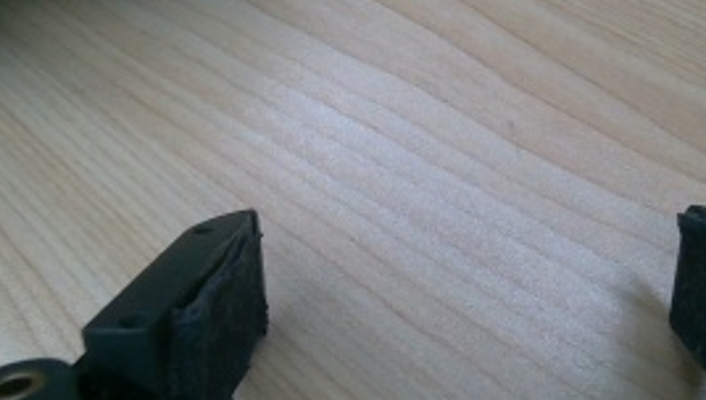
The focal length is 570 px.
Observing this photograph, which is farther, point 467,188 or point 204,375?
point 467,188

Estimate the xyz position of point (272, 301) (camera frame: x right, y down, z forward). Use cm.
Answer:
(-1.4, 1.9, 10.8)

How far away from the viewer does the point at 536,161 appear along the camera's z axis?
0.383 feet

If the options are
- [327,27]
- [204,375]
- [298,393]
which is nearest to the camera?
[204,375]

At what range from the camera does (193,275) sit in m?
0.071

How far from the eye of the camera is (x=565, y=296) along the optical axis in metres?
0.102

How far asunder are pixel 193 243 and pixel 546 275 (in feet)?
0.206

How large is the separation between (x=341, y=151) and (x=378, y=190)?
13 millimetres

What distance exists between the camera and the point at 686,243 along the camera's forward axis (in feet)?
0.260

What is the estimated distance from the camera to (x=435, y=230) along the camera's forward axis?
4.38 inches

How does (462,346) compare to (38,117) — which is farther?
(38,117)

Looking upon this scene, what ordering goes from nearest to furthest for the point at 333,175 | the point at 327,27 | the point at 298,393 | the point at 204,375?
the point at 204,375 → the point at 298,393 → the point at 333,175 → the point at 327,27

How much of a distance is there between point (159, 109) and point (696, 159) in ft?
0.385

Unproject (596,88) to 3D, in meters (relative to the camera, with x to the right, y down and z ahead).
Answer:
(0.056, -0.026, 0.125)

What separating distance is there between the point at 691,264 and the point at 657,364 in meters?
0.025

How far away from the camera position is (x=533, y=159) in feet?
0.384

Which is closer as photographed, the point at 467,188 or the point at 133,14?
the point at 467,188

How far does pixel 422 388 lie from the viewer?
0.317 feet

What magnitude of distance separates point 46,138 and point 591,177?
4.60 inches

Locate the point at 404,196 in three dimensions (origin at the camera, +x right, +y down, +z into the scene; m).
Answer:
(0.011, -0.001, 0.116)

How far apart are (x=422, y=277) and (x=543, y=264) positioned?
2.3 cm

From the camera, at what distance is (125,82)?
0.453ft

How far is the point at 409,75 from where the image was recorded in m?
0.132
